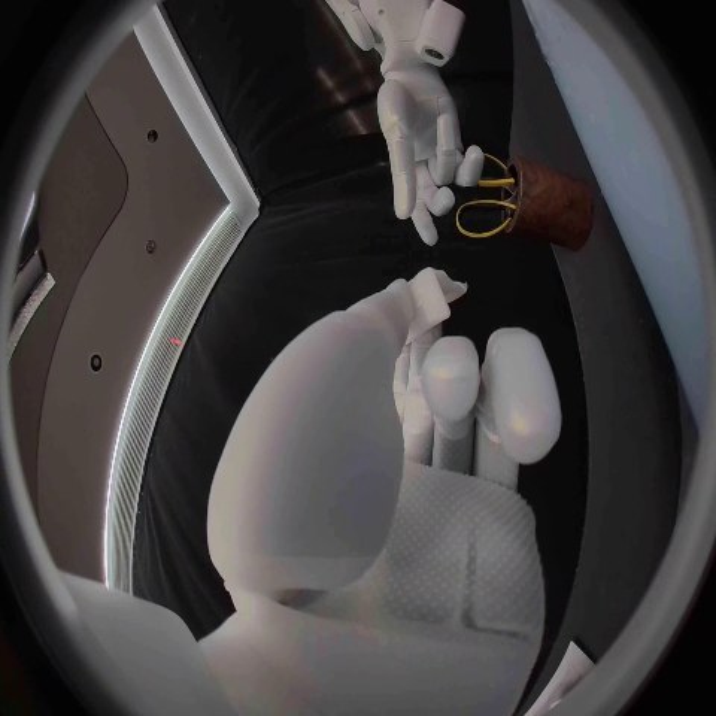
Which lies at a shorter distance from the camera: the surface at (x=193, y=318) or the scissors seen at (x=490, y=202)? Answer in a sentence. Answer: Of the surface at (x=193, y=318) and the scissors seen at (x=490, y=202), the camera is closer to the scissors seen at (x=490, y=202).
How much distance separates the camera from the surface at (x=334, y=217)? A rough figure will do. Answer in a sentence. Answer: The picture puts the surface at (x=334, y=217) at a depth of 916 millimetres.
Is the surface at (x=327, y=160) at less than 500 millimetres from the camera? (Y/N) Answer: N
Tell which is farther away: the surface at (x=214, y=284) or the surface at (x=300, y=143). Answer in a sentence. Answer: Measured from the camera, the farther of the surface at (x=214, y=284) and the surface at (x=300, y=143) is the surface at (x=214, y=284).
